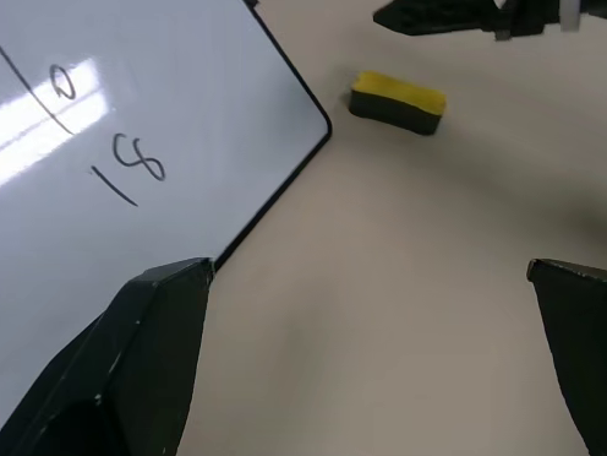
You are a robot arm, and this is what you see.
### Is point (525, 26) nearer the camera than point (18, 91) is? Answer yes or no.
No.

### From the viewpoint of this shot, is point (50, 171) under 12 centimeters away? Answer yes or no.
No.

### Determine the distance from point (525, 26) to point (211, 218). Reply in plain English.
Somewhere around 20.3 centimeters.

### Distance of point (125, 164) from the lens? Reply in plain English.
24.2 centimeters.

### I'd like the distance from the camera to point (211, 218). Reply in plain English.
Estimated at 27.9 centimeters.

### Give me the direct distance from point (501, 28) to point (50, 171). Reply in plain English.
I'd say 23.6 centimeters.

